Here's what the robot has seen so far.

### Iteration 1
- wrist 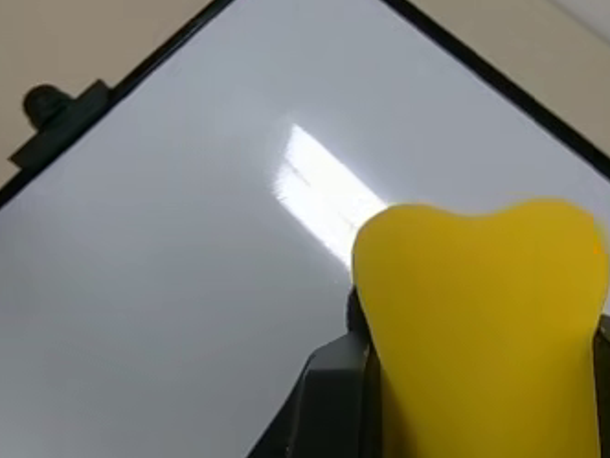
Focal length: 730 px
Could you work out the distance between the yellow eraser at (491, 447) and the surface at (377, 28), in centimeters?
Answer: Approximately 14.1 cm
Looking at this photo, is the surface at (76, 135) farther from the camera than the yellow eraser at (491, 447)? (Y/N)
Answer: Y
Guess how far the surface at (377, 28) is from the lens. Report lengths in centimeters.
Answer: Approximately 19.8 cm
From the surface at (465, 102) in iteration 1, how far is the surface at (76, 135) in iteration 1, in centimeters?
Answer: Approximately 10.7 cm

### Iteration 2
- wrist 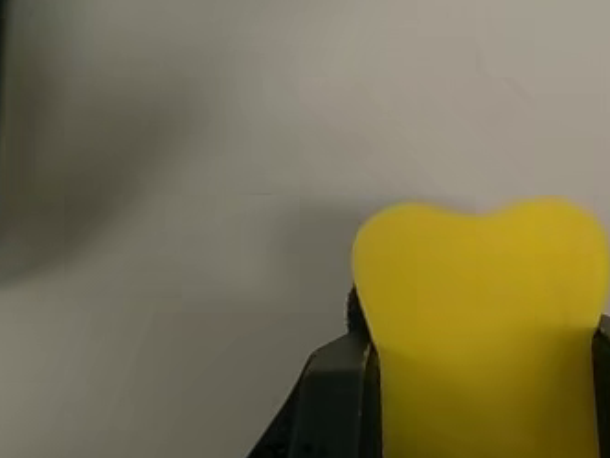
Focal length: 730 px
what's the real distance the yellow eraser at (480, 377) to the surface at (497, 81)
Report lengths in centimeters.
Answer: Approximately 6.1 cm
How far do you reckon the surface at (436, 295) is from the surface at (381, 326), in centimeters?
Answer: Approximately 0.8 cm
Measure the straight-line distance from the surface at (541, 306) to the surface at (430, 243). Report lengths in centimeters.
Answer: Approximately 1.6 cm
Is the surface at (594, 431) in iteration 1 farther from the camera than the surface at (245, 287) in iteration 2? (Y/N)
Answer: N
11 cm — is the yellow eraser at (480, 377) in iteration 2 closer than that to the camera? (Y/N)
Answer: Y
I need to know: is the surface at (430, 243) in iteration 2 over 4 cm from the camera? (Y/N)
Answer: Y
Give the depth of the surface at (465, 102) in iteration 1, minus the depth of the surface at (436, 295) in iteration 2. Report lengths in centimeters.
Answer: 9.2 cm
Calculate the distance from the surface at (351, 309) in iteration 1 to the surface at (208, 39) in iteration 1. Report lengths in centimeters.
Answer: Approximately 13.4 cm
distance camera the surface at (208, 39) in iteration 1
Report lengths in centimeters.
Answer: Approximately 21.3 cm
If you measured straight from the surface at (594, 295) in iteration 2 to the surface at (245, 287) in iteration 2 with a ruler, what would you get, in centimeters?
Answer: Approximately 5.5 cm
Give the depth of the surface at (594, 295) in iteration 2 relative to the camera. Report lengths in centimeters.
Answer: Approximately 9.0 cm
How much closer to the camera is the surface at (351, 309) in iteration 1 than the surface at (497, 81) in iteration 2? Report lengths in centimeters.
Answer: 2.6 cm
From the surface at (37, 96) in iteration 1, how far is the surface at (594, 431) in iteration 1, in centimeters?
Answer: Approximately 18.5 cm
